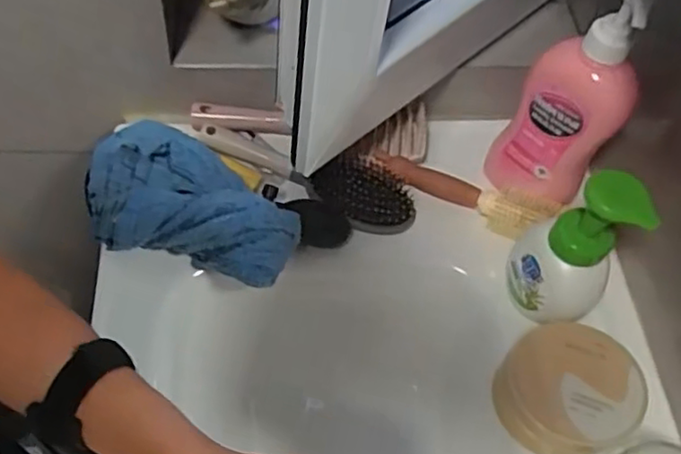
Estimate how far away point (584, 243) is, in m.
0.504
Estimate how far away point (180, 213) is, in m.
0.583
